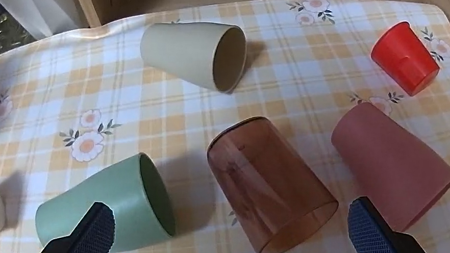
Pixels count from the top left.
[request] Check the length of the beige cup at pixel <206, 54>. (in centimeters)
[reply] Roughly 11.7 centimeters.
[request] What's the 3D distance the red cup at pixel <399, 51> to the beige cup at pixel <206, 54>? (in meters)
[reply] Around 0.207 meters, point to point.
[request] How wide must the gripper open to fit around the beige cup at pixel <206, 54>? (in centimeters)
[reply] About 6.2 centimeters.
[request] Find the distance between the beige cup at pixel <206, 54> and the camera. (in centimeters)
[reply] 29.3 centimeters, roughly.
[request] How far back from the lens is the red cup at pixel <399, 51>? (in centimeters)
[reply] Maybe 30.1 centimeters.
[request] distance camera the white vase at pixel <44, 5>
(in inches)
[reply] About 14.9 inches.
